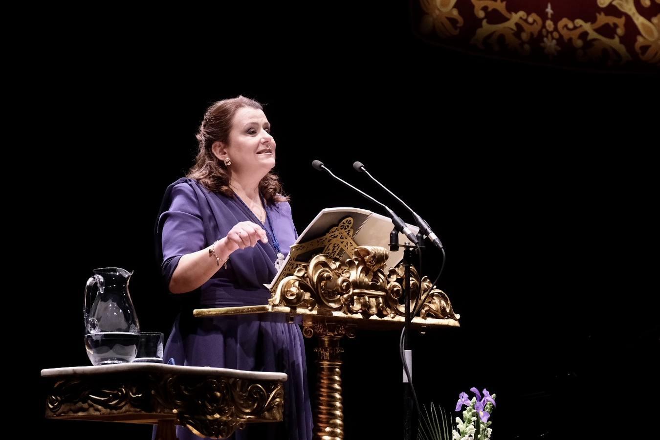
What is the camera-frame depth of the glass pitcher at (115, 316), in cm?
1036.1
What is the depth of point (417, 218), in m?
10.712
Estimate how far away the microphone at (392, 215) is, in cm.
1071.4
